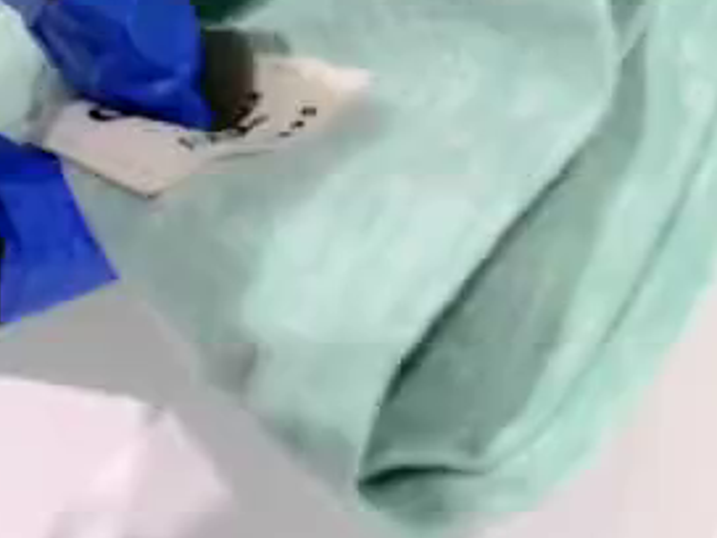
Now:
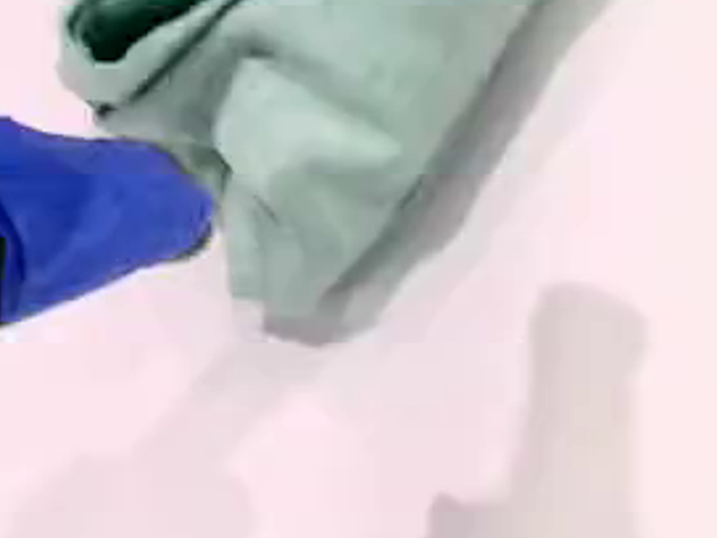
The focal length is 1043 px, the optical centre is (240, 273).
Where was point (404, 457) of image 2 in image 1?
out of view
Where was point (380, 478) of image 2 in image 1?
out of view
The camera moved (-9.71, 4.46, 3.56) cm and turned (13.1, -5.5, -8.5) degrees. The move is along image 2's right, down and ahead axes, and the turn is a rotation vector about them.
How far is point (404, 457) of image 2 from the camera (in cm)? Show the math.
In image 1: out of view, so can't triangulate
Depth ≈ 15.6 cm
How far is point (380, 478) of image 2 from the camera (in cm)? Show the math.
In image 1: out of view, so can't triangulate
Depth ≈ 15.7 cm
